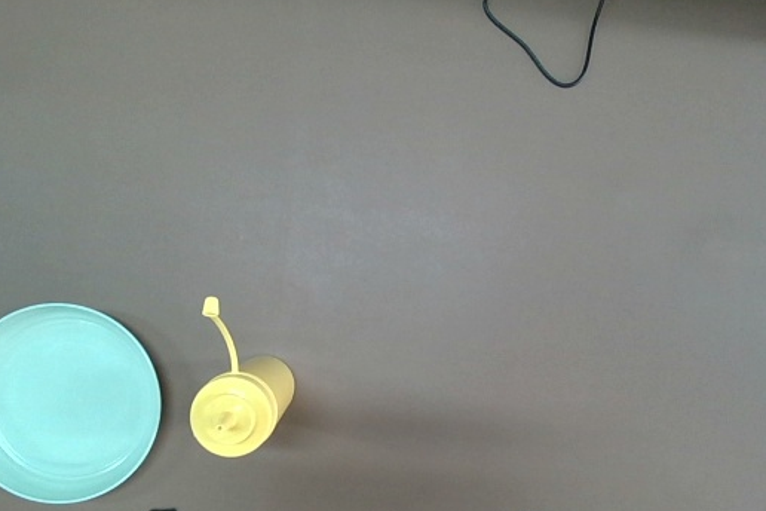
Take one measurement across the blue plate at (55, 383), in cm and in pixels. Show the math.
Real size ≈ 19.8 cm
Edge pixels: (57, 303), (57, 502)
Size in the image = 502 - 303 = 199 px
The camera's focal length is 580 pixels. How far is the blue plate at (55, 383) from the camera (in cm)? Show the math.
Depth = focal length · real size / size in the image = 580 · 19.8 / 199 = 57.7 cm
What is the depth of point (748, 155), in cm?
61.4
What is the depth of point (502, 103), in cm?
59.9
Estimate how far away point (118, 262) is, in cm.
58.4
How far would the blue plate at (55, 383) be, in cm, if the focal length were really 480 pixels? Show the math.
Depth = focal length · real size / size in the image = 480 · 19.8 / 199 = 47.8 cm
